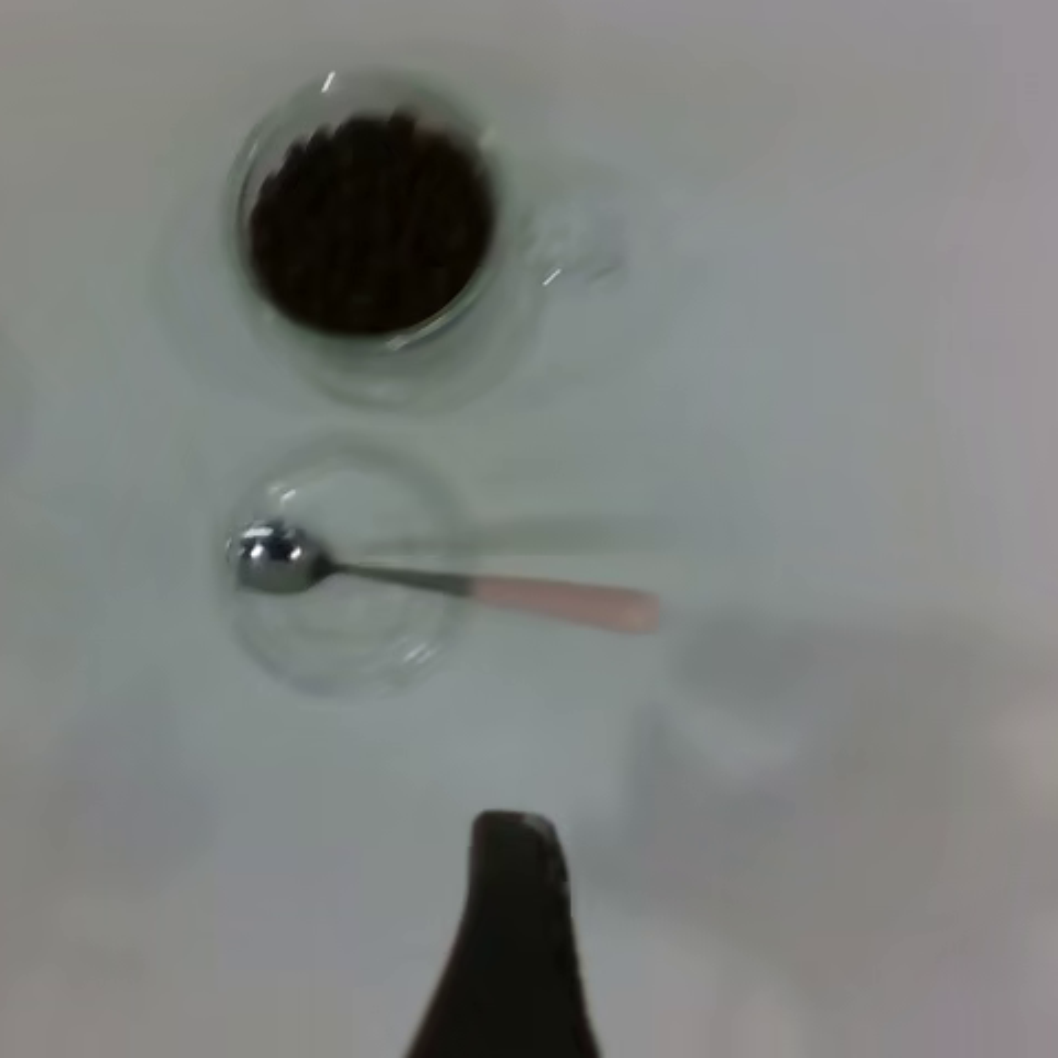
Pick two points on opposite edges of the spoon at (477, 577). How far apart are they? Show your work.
Physical size ≈ 14.7 cm
Edges: (230, 552), (653, 595)
Size in the image = sqrt((653 - 230)^2 + (595 - 552)^2) = 425 px
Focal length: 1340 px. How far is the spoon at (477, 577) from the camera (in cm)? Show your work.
Depth = focal length * physical size / size in the image = 1340 * 14.7 / 425 = 46.3 cm
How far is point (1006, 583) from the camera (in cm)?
43.2
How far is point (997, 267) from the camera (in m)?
0.447
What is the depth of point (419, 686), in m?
0.458
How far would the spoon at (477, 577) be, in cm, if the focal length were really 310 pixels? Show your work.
Depth = focal length * physical size / size in the image = 310 * 14.7 / 425 = 10.7 cm
